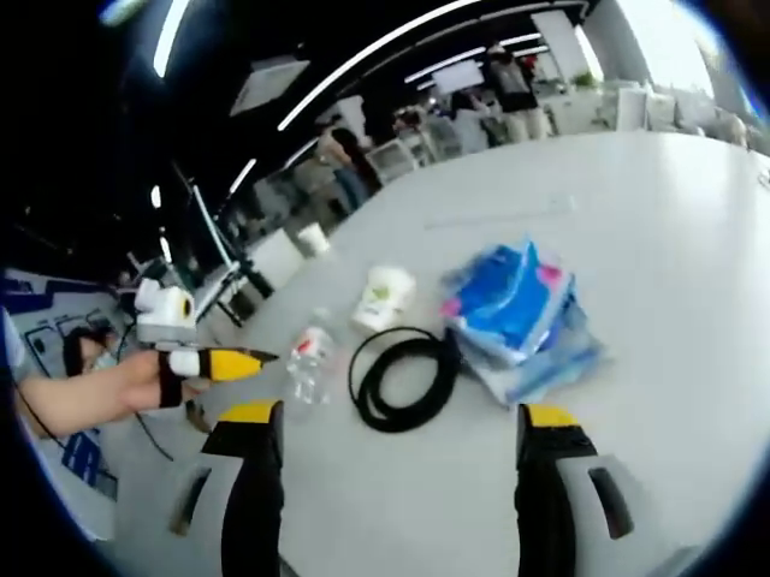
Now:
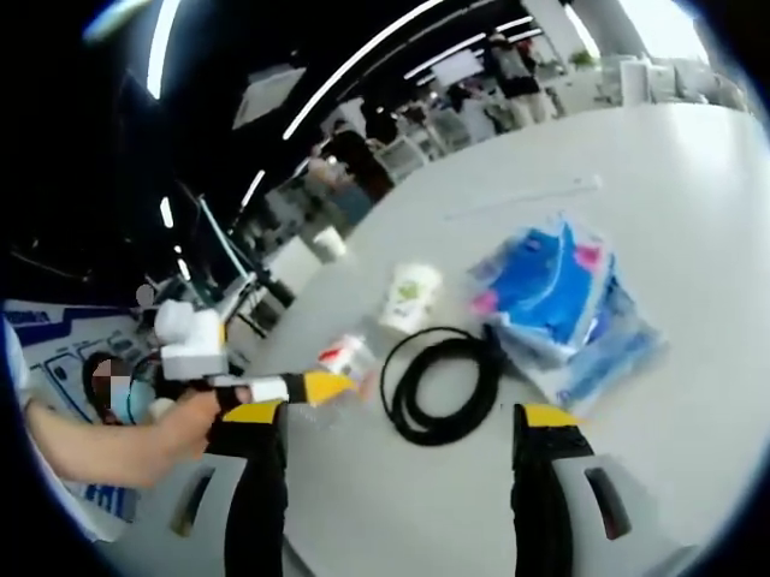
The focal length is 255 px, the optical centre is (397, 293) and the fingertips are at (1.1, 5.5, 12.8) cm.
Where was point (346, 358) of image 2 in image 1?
[317, 349]
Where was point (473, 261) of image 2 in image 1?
[445, 269]
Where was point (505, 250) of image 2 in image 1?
[474, 263]
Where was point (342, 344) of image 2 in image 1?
[314, 336]
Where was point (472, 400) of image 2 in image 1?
[430, 394]
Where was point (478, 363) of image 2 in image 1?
[437, 362]
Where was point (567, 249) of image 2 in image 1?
[529, 266]
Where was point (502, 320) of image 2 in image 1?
[459, 324]
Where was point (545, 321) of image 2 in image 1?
[502, 328]
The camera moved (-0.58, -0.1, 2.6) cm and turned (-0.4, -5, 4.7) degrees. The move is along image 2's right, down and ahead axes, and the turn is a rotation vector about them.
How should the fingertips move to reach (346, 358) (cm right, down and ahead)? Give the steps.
Same point in image 1: (317, 349)
Lens distortion: small
With the camera's turn undone = (317, 349) rotated by (0.4, 5, -4.7) degrees = (346, 351)
Shift in y = 351 - 358 = -7 px, too small to triangulate
Estimated depth ≈ 27.1 cm
Right of the camera ≈ -5.7 cm
Down from the camera ≈ 7.1 cm
From the fingertips = (right, down, depth) - fingertips = (-5.7, 7.1, 27.1) - (1.1, 5.5, 12.8) = (-6.8, 1.6, 14.3) cm
Between the fingers? no
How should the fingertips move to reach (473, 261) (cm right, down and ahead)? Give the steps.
Same point in image 1: (445, 269)
Lens distortion: small
With the camera's turn undone = (445, 269) rotated by (0.4, 5, -4.7) degrees = (466, 262)
Shift in x = 466 - 473 = -7 px, too small to triangulate
Estimated depth ≈ 34.0 cm
Right of the camera ≈ 10.4 cm
Down from the camera ≈ -4.5 cm
From the fingertips = (right, down, depth) - fingertips = (10.4, -4.5, 34.0) - (1.1, 5.5, 12.8) = (9.3, -10.0, 21.2) cm
Between the fingers? no
